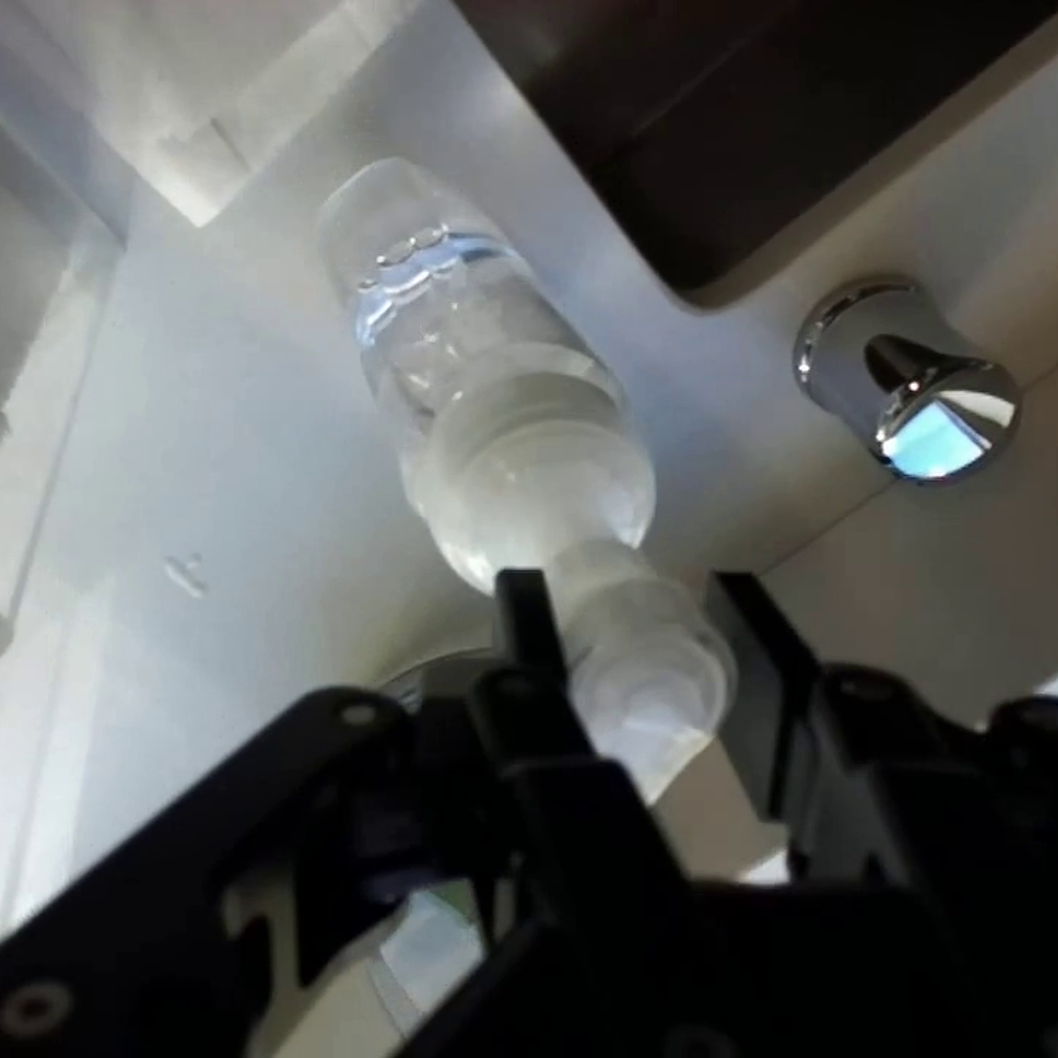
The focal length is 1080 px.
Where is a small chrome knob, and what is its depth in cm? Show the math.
Location: (895, 372)
Endpoints: (823, 302), (988, 461)
Apparent size = √((988 - 823)² + (461 - 302)²) = 229 px
Real size ≈ 6.8 cm
Distance = focal length × real size / apparent size = 1080 × 6.8 / 229 = 32.1 cm
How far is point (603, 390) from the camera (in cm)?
20.5
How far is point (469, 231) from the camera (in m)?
0.274
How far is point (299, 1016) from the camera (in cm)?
10.5
